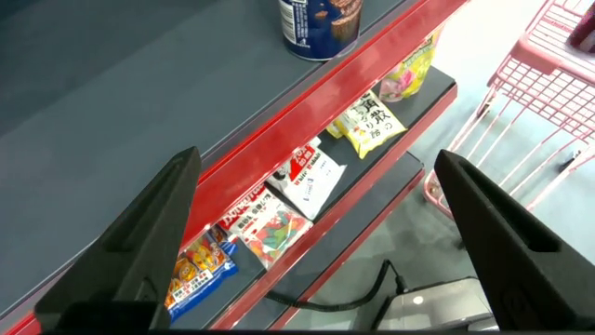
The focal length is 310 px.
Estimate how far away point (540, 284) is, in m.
0.071
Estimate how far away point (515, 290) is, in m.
0.081
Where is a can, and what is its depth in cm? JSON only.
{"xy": [319, 21], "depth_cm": 22.0}
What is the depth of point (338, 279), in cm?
107.1
